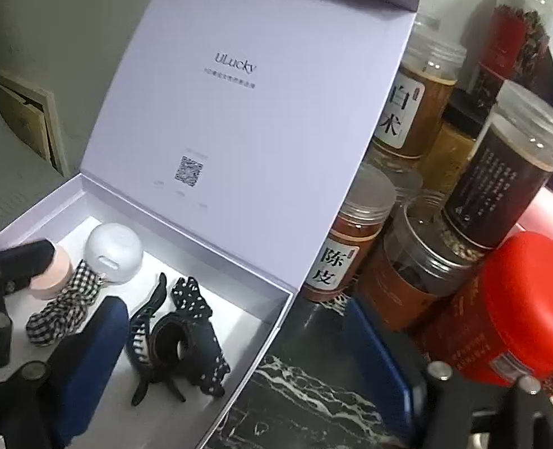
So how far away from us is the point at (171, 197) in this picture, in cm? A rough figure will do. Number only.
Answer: 26
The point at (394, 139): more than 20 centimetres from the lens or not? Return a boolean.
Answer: True
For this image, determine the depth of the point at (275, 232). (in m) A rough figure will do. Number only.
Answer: 0.24
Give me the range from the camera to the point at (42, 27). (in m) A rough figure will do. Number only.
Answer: 0.52
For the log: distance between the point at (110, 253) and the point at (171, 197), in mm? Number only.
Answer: 67
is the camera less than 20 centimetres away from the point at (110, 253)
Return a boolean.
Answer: False
